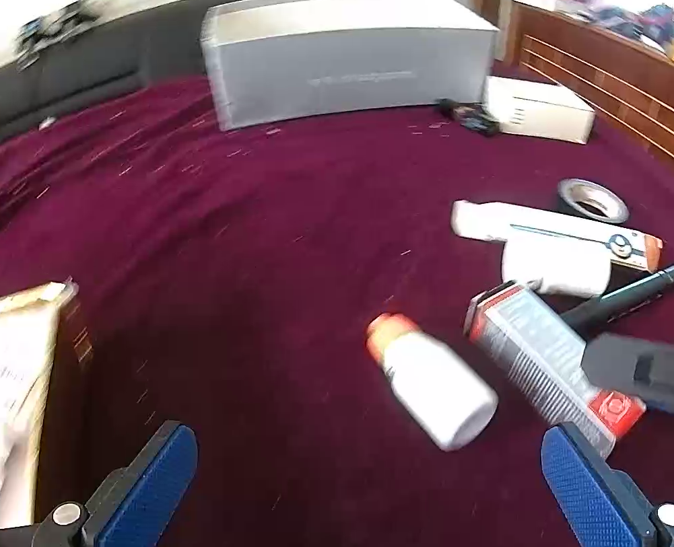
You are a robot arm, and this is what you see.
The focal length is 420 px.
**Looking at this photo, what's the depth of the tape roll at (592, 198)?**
28.1cm

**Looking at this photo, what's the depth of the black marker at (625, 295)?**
19.7cm

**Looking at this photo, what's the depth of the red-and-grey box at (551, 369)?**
14.9cm

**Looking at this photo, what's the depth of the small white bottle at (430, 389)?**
15.3cm

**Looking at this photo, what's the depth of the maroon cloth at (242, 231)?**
27.0cm

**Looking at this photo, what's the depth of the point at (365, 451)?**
15.8cm

